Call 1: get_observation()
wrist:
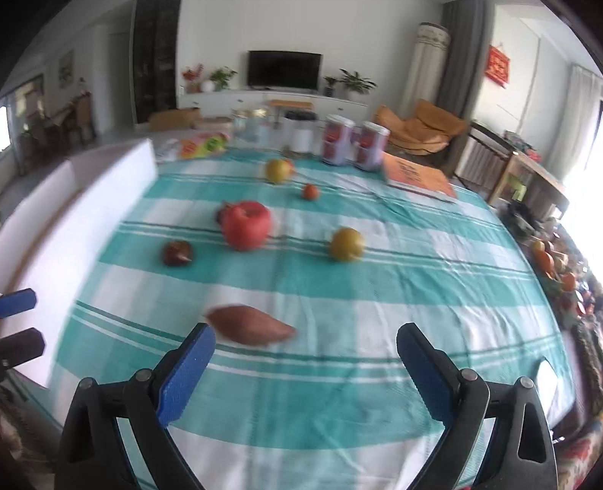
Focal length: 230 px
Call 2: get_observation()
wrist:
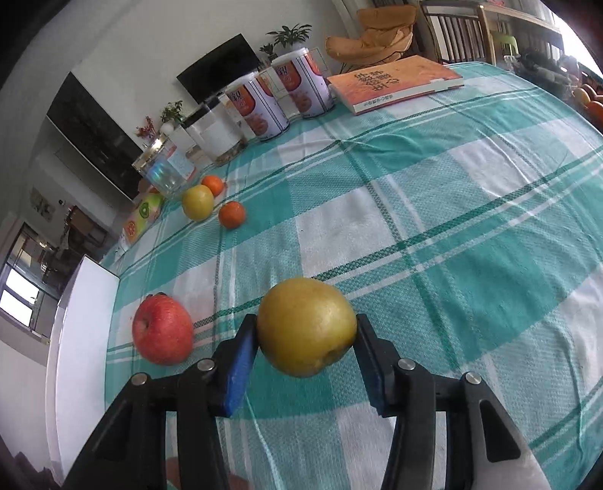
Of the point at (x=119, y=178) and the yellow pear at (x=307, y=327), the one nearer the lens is the yellow pear at (x=307, y=327).
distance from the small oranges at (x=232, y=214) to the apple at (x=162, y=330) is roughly 14.5 cm
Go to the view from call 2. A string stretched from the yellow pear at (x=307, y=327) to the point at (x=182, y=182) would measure 42.6 cm.
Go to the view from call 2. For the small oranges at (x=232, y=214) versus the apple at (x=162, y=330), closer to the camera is the apple.
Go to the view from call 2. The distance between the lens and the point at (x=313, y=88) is 31.3 cm.
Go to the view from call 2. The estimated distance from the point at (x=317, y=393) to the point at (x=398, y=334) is 6.5 cm.
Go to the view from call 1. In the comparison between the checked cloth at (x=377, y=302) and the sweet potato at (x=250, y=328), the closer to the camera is the sweet potato.
